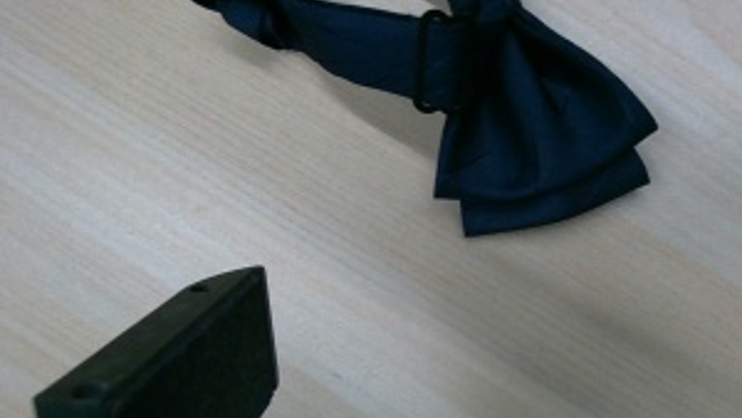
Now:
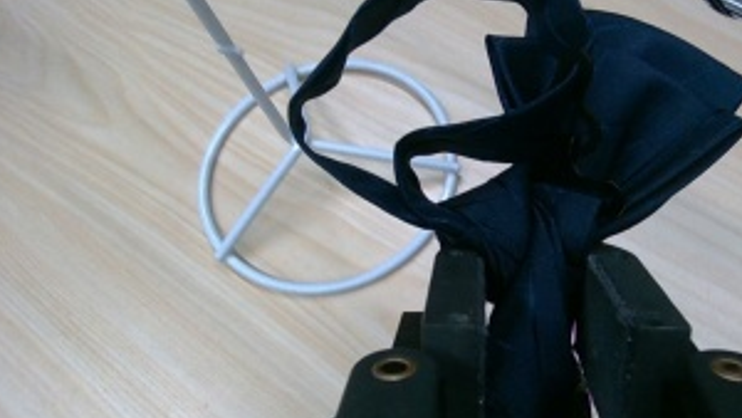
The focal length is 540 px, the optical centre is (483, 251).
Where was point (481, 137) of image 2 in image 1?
moved
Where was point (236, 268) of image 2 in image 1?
out of view
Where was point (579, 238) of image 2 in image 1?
moved
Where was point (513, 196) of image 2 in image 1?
moved
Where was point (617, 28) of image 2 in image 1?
moved
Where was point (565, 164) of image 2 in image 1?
moved
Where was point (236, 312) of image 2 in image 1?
out of view
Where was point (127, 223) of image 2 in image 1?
out of view
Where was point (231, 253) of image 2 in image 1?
out of view
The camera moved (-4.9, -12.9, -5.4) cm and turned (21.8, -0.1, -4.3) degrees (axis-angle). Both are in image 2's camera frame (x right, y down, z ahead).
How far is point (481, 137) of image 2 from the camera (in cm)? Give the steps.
In image 1: it moved, so can't triangulate
Depth by eye ~ 11.5 cm
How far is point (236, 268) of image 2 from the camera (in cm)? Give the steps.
In image 1: out of view, so can't triangulate
Depth by eye ~ 25.9 cm
